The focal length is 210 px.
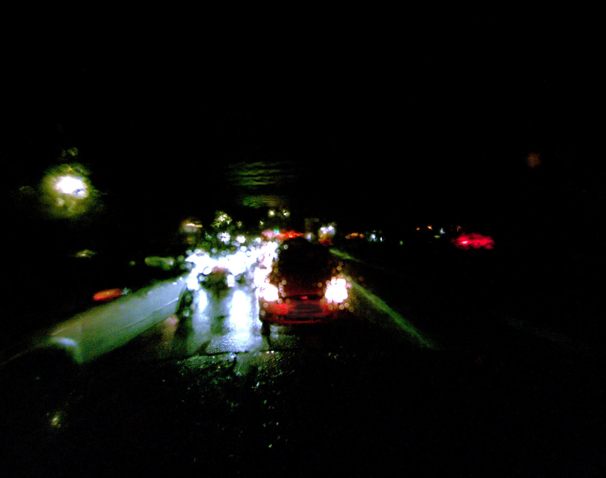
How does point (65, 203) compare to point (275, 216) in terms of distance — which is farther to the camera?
point (275, 216)

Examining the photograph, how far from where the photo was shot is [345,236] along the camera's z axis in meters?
74.1

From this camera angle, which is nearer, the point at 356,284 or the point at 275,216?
the point at 356,284

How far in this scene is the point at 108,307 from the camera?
242 centimetres

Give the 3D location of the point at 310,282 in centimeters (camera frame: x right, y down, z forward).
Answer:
(13, 78, 407)

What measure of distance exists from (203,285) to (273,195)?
33.2ft

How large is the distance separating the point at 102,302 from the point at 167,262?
1.59 meters

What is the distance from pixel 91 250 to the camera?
12048 mm

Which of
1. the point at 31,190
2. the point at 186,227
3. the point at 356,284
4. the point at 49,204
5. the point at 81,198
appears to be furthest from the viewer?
the point at 186,227

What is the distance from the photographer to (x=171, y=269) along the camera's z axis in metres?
4.23

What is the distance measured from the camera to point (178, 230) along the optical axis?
823 inches

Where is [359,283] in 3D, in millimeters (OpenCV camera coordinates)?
(1825, 1399, 7047)

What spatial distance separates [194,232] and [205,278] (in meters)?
17.8

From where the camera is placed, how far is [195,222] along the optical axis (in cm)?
2417

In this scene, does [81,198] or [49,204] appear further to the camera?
[81,198]

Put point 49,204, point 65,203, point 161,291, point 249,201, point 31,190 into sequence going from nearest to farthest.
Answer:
point 161,291 < point 31,190 < point 49,204 < point 65,203 < point 249,201

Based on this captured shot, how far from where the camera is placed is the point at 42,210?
978 centimetres

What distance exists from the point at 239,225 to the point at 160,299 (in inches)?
2921

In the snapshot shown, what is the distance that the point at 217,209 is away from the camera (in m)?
23.7

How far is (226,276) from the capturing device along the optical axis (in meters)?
8.14

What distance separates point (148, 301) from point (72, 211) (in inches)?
498

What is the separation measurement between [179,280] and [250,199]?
1515cm

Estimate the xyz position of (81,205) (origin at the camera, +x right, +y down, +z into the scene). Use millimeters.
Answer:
(-12076, -1942, 11524)
